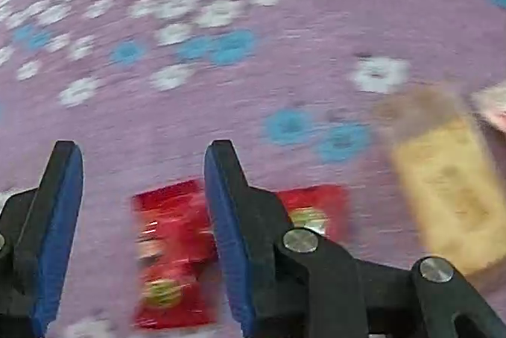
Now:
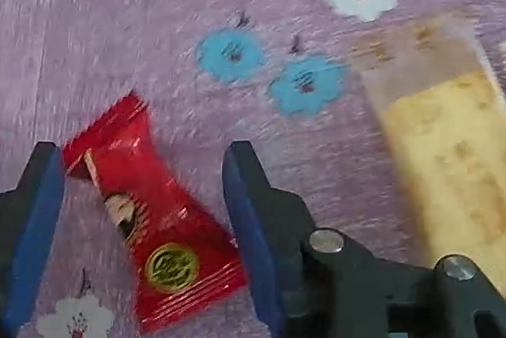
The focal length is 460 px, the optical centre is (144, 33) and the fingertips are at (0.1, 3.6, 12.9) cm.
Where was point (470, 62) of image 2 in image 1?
[455, 112]
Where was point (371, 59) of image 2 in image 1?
[385, 119]
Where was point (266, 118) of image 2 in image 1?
[314, 168]
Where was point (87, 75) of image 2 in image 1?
[184, 151]
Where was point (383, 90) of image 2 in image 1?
[394, 139]
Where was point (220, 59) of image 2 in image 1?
[279, 131]
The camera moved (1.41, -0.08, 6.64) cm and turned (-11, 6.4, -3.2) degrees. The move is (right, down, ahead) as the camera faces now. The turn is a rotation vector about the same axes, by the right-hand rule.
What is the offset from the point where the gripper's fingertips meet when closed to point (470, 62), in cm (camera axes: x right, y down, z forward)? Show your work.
In image 1: (455, 112)
Lens distortion: too large to triangulate
Estimated depth ≈ 10.9 cm
Right of the camera ≈ 9.5 cm
Down from the camera ≈ 0.8 cm
From the fingertips = (right, down, depth) - fingertips = (9.5, 0.8, 10.9) - (0.1, 3.6, 12.9) = (9.4, -2.8, -2.0) cm
Between the fingers? no
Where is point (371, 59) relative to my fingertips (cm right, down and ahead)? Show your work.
In image 1: (385, 119)
Lens distortion: too large to triangulate
Estimated depth ≈ 12.7 cm
Right of the camera ≈ 6.9 cm
Down from the camera ≈ 0.8 cm
From the fingertips = (right, down, depth) - fingertips = (6.9, 0.8, 12.7) - (0.1, 3.6, 12.9) = (6.8, -2.8, -0.2) cm
Between the fingers? no
